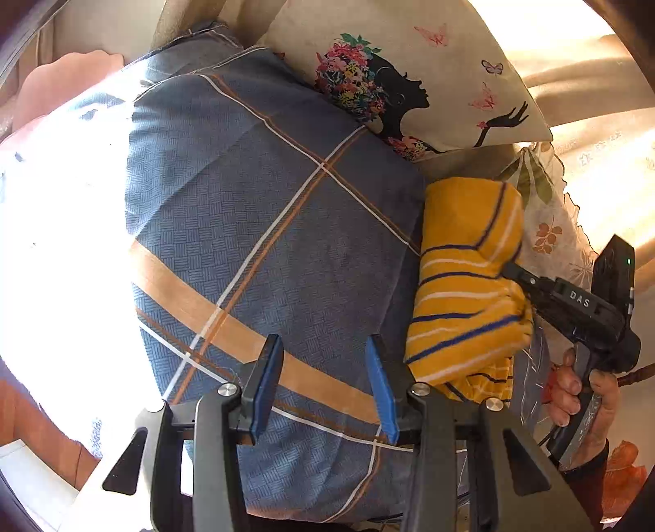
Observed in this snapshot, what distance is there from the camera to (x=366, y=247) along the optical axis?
263mm

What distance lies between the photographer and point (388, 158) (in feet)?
1.14

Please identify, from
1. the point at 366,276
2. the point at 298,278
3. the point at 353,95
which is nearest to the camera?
the point at 298,278

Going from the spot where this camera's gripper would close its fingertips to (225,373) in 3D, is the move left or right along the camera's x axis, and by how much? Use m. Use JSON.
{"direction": "left", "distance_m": 0.070}

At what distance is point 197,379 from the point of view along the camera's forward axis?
14.5cm

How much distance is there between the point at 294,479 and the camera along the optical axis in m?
0.14

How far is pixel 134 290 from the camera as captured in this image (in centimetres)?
13.8

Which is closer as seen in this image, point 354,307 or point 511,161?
point 354,307

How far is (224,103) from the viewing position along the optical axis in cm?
21.6

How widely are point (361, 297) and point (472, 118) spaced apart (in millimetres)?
276

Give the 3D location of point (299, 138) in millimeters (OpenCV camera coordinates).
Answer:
(-31, -157, 260)

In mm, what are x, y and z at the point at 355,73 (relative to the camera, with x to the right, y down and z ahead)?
(38, -262, 250)

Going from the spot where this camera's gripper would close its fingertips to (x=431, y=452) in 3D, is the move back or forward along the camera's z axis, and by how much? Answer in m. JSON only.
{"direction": "back", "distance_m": 0.083}

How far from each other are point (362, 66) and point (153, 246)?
0.31 m

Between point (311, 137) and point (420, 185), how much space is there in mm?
198

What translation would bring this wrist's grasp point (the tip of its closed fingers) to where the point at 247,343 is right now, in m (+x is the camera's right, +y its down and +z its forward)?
(-0.057, 0.015, 0.042)

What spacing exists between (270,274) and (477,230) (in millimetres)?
220

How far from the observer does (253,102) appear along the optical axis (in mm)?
236

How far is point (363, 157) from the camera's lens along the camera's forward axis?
311 millimetres

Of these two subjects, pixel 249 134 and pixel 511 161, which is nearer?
pixel 249 134

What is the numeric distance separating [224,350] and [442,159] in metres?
0.48

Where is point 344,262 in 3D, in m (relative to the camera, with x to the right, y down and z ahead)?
(0.018, -0.012, 0.242)

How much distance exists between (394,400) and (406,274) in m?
0.23

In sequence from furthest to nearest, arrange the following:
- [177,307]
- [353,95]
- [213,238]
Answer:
[353,95], [213,238], [177,307]

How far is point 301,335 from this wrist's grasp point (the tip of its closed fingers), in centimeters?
7.0

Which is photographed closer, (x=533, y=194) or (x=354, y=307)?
(x=354, y=307)

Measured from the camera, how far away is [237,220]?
19.7cm
